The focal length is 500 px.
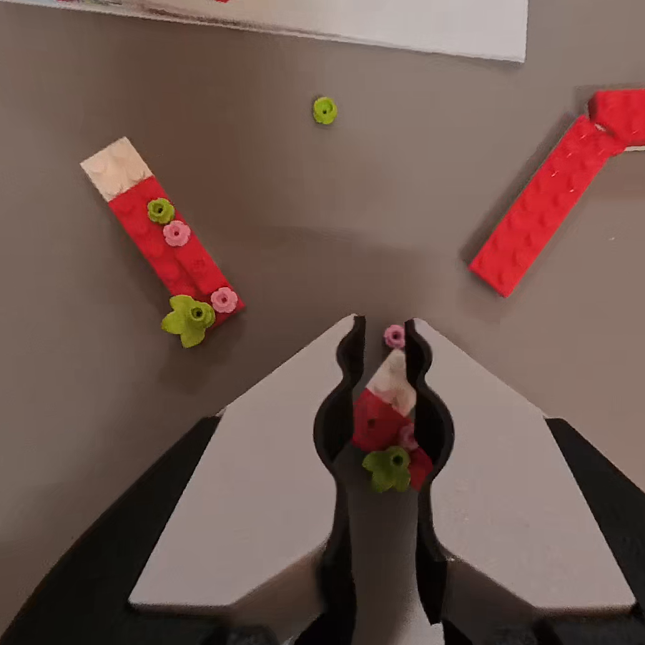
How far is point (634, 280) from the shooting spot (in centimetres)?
16.1

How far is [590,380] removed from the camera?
0.157 m

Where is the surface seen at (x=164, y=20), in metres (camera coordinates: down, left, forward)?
(-0.094, 0.047, 0.178)

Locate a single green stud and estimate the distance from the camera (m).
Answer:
(324,110), 0.170 m

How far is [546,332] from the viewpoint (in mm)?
160

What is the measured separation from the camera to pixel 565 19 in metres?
0.174

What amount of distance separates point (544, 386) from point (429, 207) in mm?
71

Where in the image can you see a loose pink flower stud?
[394,335]

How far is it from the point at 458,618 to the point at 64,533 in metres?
0.133

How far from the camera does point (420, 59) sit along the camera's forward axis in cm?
17.4

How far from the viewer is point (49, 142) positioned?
174 millimetres

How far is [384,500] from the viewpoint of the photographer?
0.155 metres

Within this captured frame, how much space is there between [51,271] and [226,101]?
7.6cm

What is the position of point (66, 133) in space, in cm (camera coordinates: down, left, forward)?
(-5.6, 7.6, 17.4)

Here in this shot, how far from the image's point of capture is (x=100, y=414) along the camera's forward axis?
0.162m
